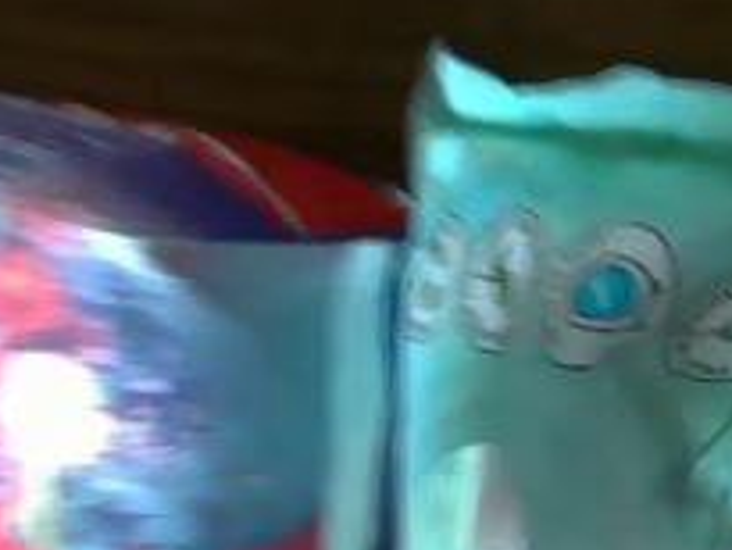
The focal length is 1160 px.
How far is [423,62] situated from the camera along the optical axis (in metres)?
0.157

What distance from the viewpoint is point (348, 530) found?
133 mm

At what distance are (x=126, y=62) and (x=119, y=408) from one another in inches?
3.37

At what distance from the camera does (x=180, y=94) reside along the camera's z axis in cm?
18.6

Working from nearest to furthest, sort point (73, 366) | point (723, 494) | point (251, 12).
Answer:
point (723, 494)
point (73, 366)
point (251, 12)

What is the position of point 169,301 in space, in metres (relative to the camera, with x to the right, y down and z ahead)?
(-0.019, 0.003, 0.122)

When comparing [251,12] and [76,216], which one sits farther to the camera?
[251,12]

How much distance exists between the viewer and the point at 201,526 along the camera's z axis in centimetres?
12.6

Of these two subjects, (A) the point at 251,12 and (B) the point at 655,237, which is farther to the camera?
(A) the point at 251,12

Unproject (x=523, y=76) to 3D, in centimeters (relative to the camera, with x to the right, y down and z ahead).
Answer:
(2.1, -2.5, 14.8)

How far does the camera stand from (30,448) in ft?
0.408

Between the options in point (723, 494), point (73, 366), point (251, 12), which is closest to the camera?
point (723, 494)

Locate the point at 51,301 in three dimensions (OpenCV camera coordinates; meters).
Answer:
(-0.031, 0.003, 0.124)

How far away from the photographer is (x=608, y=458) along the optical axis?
3.99 inches

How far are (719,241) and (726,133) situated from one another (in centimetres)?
1.1

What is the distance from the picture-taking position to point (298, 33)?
17.0 centimetres

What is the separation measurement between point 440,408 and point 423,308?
11 mm

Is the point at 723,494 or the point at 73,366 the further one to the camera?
the point at 73,366

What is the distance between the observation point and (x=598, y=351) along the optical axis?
103 millimetres

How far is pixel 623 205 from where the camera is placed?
0.105 m

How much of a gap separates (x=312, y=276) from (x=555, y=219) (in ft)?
0.109
